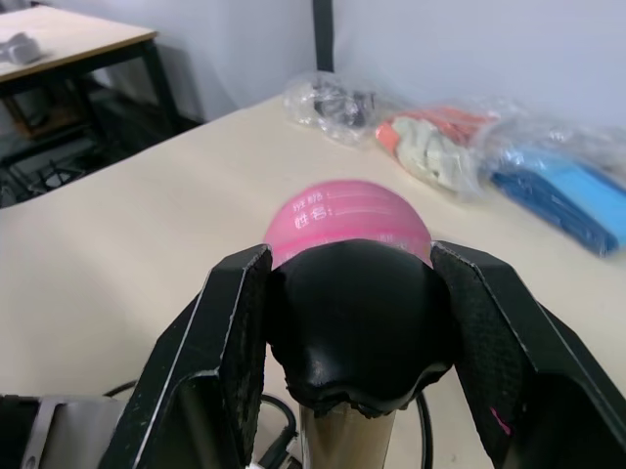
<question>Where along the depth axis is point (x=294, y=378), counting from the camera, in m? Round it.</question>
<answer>0.07</answer>
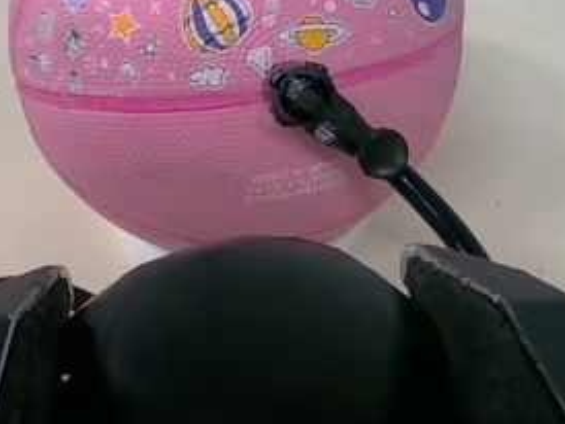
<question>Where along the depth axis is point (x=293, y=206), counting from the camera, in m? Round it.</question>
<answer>0.29</answer>
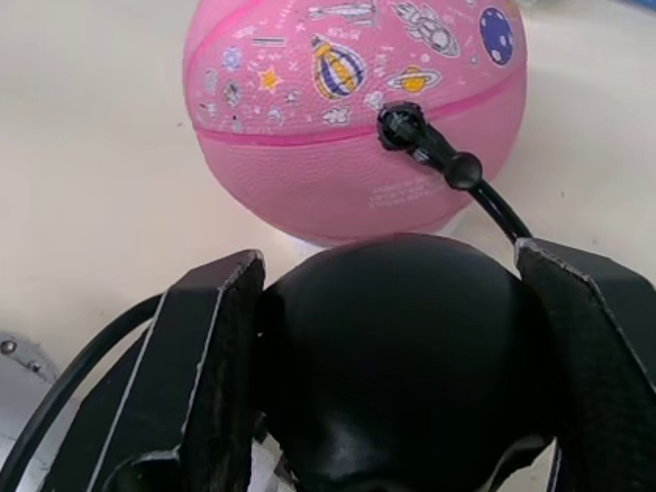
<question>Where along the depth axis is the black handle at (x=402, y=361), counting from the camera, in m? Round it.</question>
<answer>0.08</answer>
